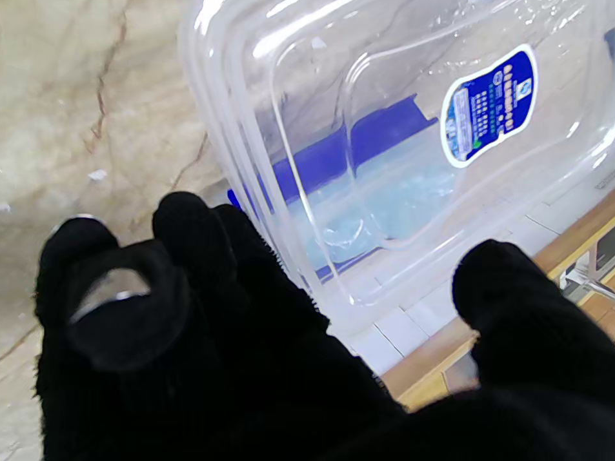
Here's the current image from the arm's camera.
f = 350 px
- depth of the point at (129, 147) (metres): 0.179
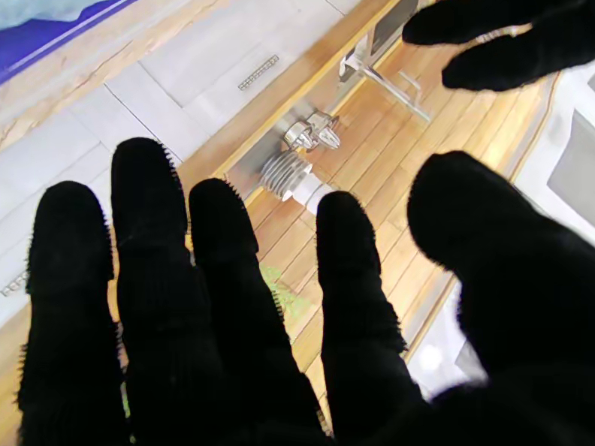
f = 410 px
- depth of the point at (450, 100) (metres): 0.616
